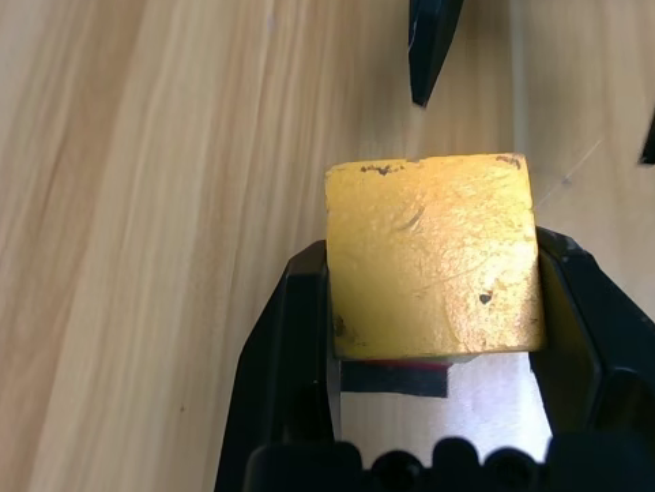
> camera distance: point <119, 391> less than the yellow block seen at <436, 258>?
no
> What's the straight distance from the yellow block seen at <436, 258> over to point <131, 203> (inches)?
They're about 9 in apart.
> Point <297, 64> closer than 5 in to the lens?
no
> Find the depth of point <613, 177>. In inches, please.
Point <613, 177> sits about 10 in away.
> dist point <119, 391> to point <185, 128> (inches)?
About 5 in.
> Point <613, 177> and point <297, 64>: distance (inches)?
~7 in
